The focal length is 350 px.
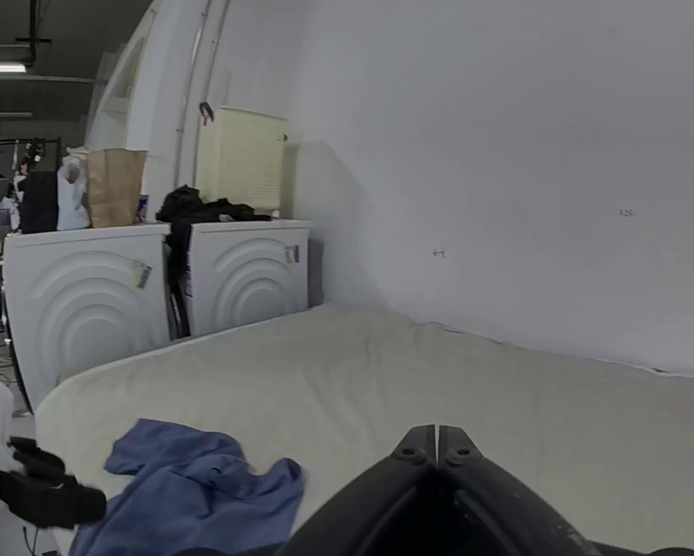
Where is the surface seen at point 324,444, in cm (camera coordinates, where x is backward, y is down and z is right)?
(-54.8, 27.4, -5.0)

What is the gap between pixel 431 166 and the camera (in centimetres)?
123.1

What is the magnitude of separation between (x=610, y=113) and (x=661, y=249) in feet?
1.475

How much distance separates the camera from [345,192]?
61.15 inches

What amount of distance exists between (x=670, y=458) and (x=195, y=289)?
1.371 m

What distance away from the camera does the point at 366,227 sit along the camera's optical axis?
58.23 inches

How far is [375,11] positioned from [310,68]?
0.470 m

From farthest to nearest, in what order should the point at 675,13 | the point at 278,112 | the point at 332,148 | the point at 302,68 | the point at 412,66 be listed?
the point at 278,112 → the point at 302,68 → the point at 332,148 → the point at 412,66 → the point at 675,13

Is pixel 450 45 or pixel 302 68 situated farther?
pixel 302 68

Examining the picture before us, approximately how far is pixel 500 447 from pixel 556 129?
0.950m

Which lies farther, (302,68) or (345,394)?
(302,68)

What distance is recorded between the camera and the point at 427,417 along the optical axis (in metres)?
0.617

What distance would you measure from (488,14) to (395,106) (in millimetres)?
528

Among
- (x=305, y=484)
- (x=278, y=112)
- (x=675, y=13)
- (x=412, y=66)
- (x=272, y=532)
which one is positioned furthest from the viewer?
(x=278, y=112)

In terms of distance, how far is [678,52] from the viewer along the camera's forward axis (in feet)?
1.835

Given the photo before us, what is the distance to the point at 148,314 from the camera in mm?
1065

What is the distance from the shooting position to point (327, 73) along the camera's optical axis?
62.34 inches

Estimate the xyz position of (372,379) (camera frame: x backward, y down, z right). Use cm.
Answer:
(-78.4, 23.2, 5.3)

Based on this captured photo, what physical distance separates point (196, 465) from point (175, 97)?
201.2 centimetres

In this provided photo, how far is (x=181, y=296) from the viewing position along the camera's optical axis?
4.028 feet

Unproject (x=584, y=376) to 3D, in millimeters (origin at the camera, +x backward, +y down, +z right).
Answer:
(-727, 262, 594)

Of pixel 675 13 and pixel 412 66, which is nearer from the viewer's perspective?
pixel 675 13

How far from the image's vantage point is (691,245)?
25.09 inches
